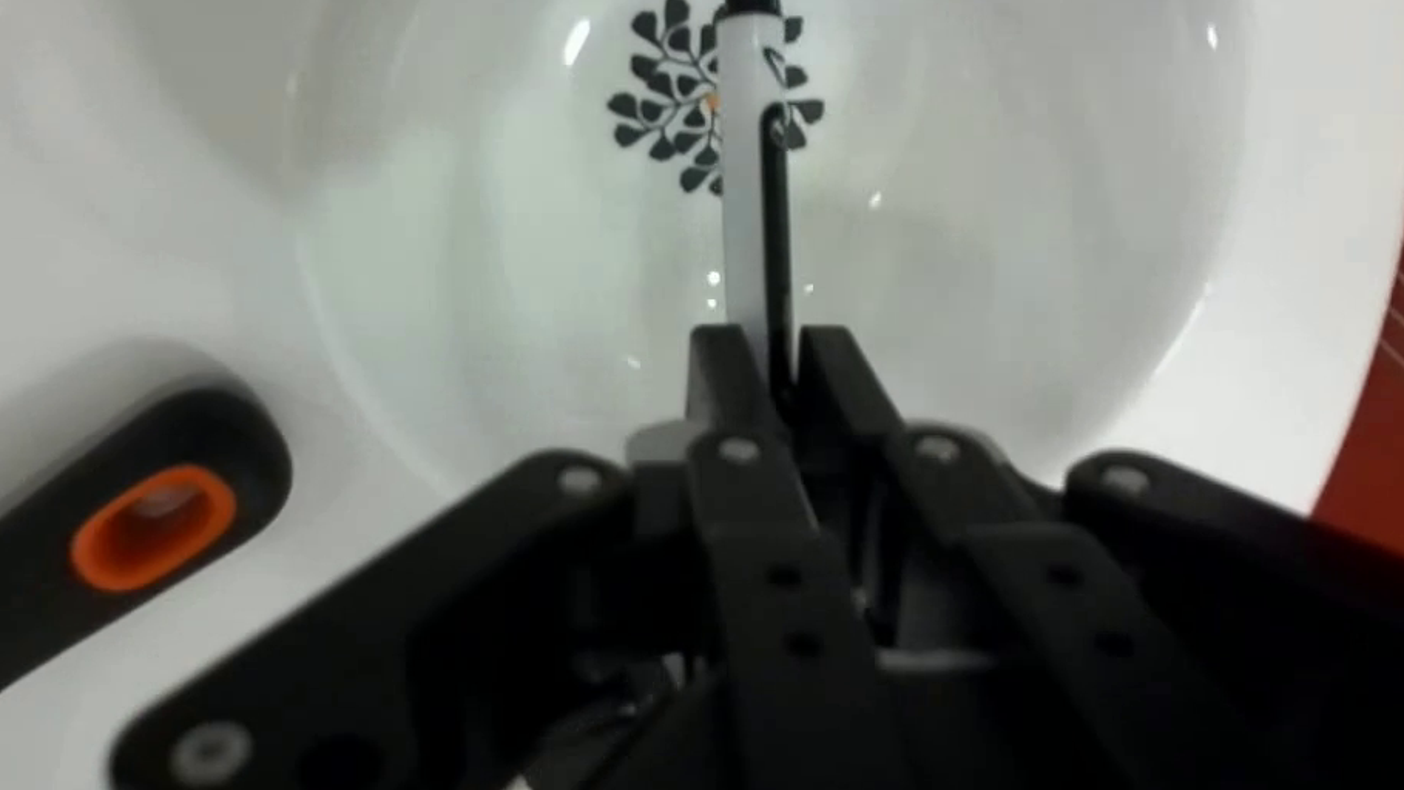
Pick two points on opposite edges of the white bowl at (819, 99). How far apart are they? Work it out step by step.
Real span ~ 19.1 cm
Endpoints: (293, 105), (1245, 95)
Span in the image = sqrt((1245 - 293)**2 + (105 - 95)**2) = 952 px
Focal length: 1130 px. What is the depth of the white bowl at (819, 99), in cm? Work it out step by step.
Depth = focal length * real span / span in the image = 1130 * 19.1 / 952 = 22.7 cm
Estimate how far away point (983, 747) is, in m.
0.087
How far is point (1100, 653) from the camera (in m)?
0.088
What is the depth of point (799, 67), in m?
0.223
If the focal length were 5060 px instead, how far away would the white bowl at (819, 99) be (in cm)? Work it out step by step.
Depth = focal length * real span / span in the image = 5060 * 19.1 / 952 = 101.5 cm
